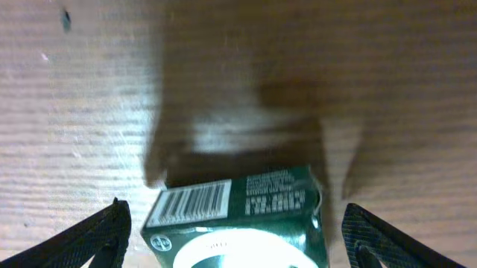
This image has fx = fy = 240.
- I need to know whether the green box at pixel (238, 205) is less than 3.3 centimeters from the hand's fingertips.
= Yes.
